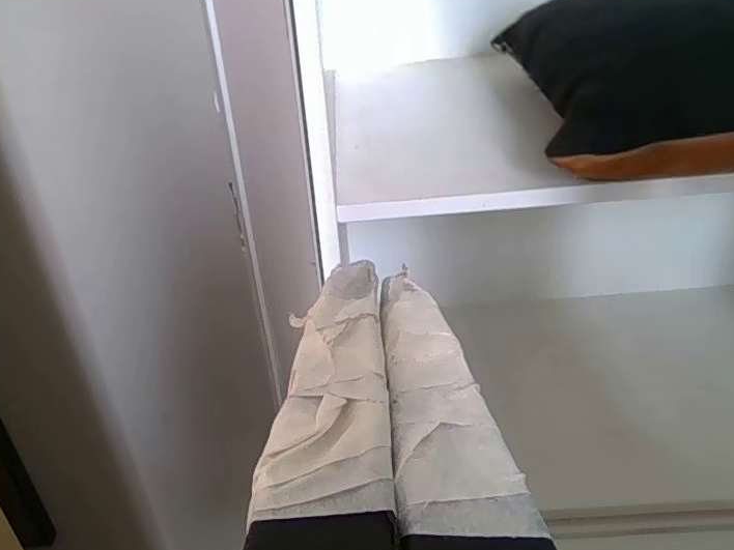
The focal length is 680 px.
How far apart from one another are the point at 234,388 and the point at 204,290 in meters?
0.094

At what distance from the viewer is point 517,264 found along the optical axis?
109.2 cm

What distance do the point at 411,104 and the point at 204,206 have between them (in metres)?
0.460

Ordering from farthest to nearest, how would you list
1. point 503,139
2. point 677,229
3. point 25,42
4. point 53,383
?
1. point 677,229
2. point 503,139
3. point 53,383
4. point 25,42

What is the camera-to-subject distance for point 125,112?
0.372 metres

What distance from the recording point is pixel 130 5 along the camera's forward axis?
0.341m

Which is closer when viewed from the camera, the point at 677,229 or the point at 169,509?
the point at 169,509

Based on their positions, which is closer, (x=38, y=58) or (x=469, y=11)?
(x=38, y=58)

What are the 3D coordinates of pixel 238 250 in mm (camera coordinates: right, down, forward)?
(-82, -16, 427)

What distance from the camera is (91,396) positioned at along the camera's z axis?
1.622ft

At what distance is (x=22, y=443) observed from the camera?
52.3 cm

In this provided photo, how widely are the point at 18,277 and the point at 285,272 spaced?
7.06 inches

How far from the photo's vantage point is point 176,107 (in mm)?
373

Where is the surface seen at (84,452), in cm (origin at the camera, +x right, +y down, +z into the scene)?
(-23.3, 14.6, 53.0)

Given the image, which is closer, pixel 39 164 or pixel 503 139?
pixel 39 164

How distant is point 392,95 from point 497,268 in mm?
376

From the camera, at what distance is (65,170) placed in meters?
0.389

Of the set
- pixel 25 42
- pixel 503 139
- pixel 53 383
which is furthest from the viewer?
pixel 503 139

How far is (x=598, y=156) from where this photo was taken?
66.3cm

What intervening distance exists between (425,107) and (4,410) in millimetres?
551

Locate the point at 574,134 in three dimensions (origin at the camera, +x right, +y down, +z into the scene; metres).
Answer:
(0.194, -0.131, 0.659)

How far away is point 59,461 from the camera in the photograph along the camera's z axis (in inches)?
21.10

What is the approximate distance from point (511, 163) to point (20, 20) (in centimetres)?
48.7
